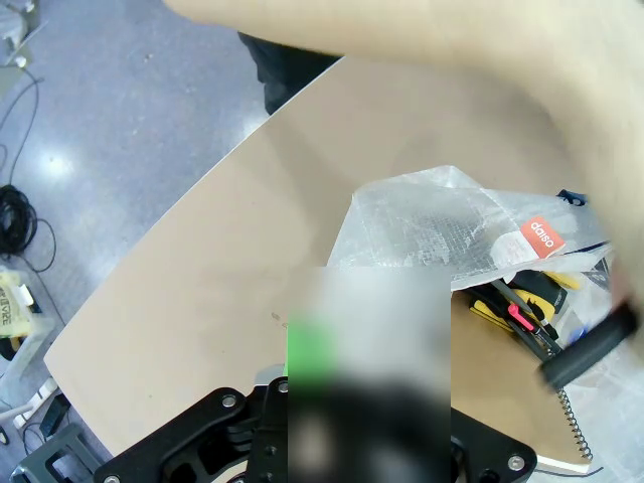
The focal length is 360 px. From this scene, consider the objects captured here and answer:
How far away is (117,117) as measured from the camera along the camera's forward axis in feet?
4.45

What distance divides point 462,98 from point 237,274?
32.3cm

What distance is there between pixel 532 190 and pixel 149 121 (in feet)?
4.89

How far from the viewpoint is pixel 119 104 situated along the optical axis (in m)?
1.36

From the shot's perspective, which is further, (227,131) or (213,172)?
(227,131)

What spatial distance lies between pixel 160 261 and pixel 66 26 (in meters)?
2.14

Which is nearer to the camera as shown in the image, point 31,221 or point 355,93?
point 355,93

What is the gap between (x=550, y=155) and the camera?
371 millimetres

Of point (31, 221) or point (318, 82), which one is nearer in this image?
point (318, 82)

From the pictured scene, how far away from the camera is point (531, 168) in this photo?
372 mm

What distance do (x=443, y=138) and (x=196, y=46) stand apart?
4.769 ft

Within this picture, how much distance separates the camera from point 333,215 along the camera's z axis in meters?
0.38

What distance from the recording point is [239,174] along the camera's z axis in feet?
1.24

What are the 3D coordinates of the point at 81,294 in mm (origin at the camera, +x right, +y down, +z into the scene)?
(-1106, 157, 1355)

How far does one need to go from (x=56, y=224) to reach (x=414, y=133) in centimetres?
168.7

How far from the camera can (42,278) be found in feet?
4.48

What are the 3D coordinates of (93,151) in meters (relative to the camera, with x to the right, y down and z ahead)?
(-1.070, -0.488, 1.359)

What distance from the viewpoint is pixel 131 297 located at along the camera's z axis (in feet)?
1.26

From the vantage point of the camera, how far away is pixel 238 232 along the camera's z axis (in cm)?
38.0

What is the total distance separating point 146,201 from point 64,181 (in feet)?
1.67

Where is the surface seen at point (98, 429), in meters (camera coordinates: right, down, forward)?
(-0.315, 0.232, 0.387)
